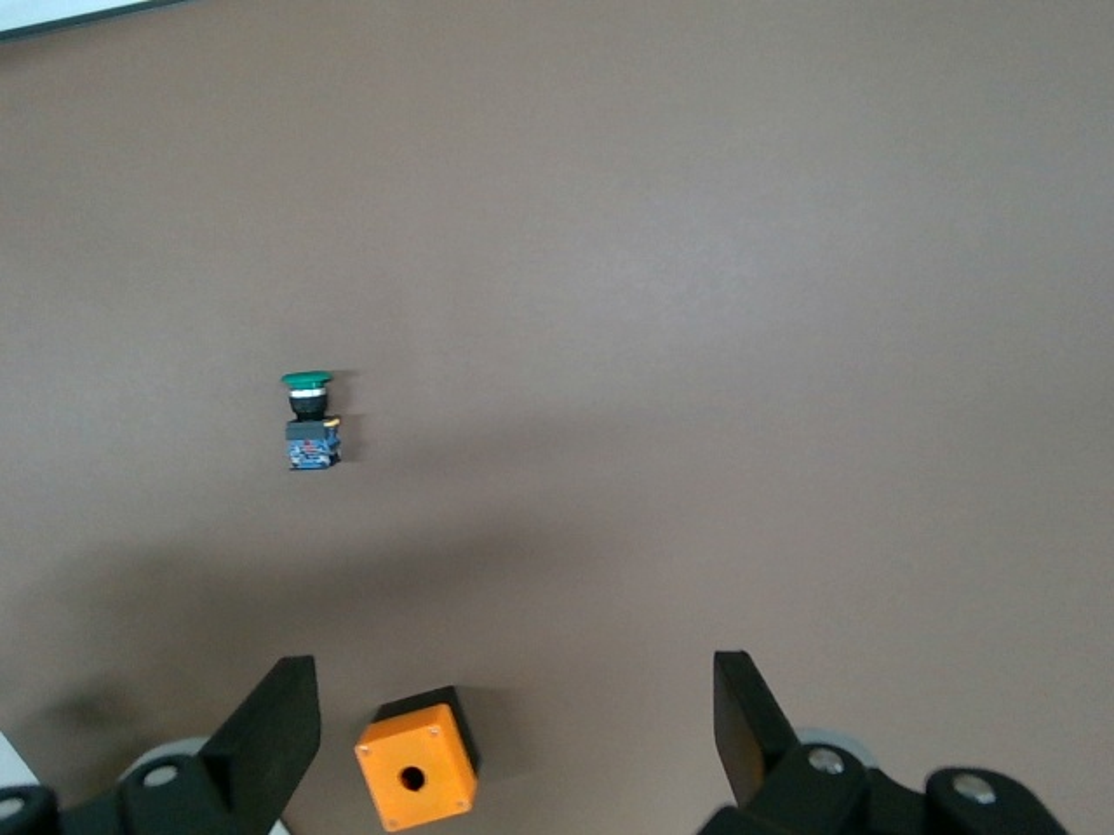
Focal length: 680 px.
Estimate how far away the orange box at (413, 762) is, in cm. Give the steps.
True size: about 8.3 cm
Edge pixels: (364, 776), (467, 747)
Size in the image = sqrt((467 - 364)^2 + (776 - 747)^2) = 107 px
Distance = focal length * true size / size in the image = 680 * 8.3 / 107 = 52.7 cm
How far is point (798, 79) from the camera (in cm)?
52.2
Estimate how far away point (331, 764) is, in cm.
60.3
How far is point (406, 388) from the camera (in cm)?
56.3
